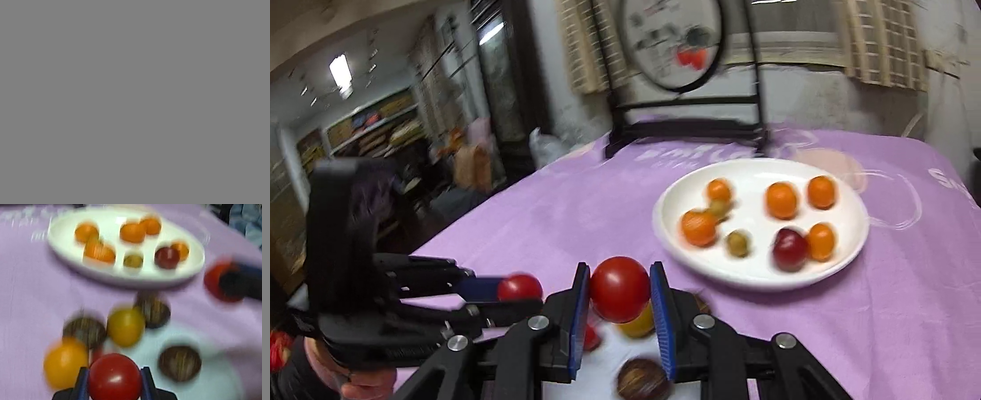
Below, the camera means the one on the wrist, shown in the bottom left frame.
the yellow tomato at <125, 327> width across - 3 cm
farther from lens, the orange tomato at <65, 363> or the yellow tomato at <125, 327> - the yellow tomato
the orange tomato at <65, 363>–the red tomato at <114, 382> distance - 7 cm
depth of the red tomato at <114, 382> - 10 cm
